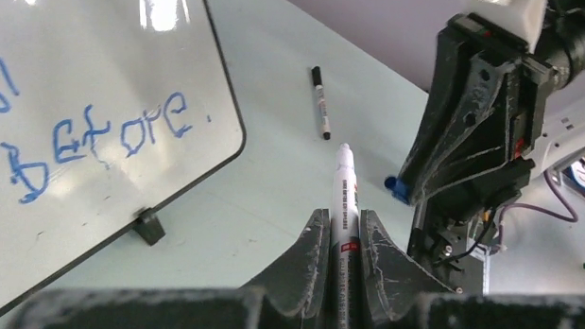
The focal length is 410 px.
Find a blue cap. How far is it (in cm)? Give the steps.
Location: (401, 189)
Opposite edges: (387, 177), (408, 199)
Apparent size = √((408 - 387)² + (199 - 177)²) = 30 px
Actual size ≈ 2.3 cm
Depth = focal length × actual size / apparent size = 410 × 2.3 / 30 = 31.4 cm
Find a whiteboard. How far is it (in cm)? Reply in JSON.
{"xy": [94, 118], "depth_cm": 33.0}
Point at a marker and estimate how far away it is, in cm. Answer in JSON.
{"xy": [315, 71], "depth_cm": 64.2}
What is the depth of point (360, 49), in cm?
81.5
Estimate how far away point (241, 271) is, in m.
0.417
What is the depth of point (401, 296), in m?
0.073
